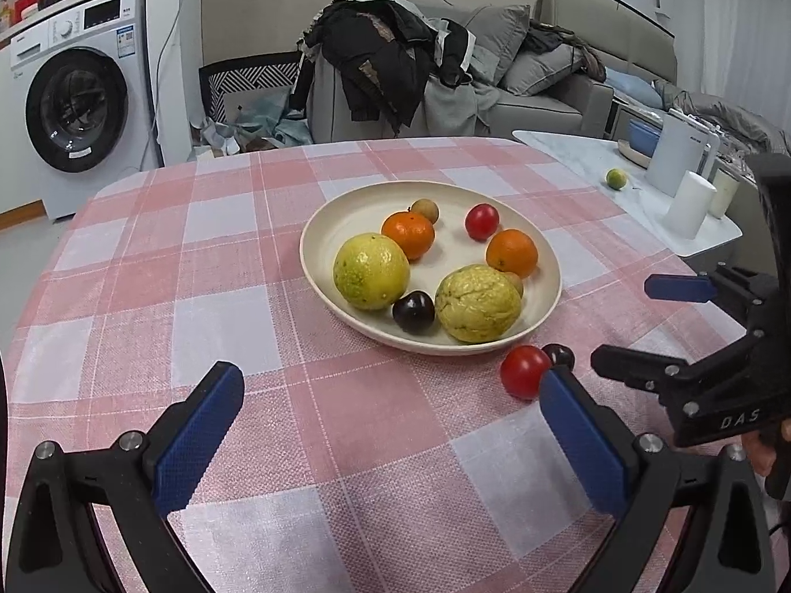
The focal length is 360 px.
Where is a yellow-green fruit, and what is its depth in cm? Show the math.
Position in the image: (370, 266)
Opposite edges: (347, 240), (394, 301)
Size in pixels = √((394 − 347)² + (301 − 240)²) = 77 px
Real size ≈ 4.6 cm
Depth = focal length × real size ÷ size in pixels = 360 × 4.6 ÷ 77 = 21.5 cm
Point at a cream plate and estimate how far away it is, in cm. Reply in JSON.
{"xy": [360, 211], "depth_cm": 31.1}
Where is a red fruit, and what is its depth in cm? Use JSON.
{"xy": [523, 368], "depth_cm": 17.9}
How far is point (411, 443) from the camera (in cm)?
16.8
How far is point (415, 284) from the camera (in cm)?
25.6
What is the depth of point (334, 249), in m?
0.274
